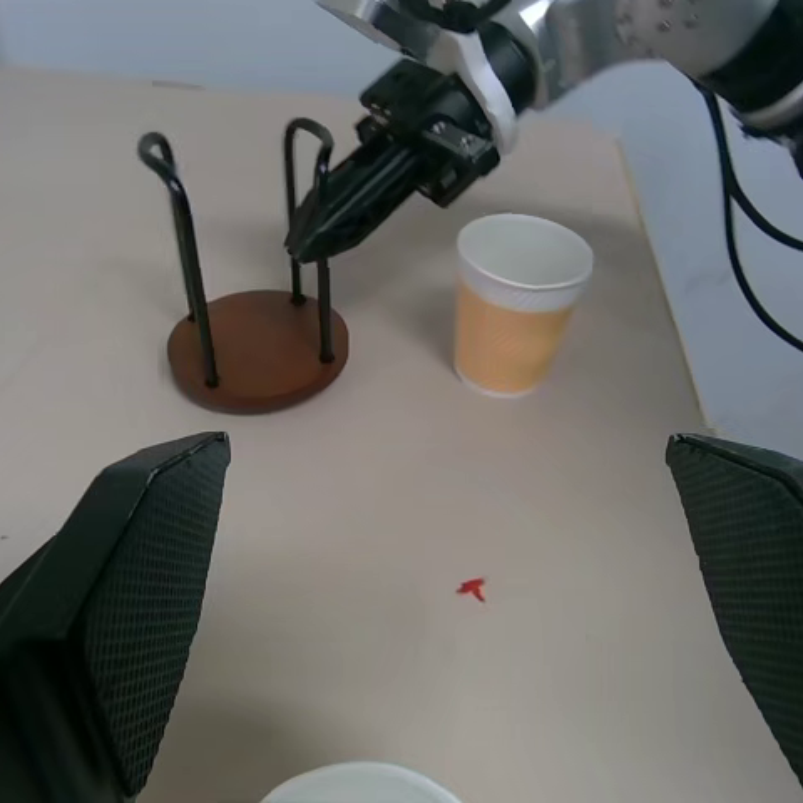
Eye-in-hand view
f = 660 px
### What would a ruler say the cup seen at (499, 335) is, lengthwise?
0.100 metres.

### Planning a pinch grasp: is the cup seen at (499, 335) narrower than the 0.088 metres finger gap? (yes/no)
Yes.

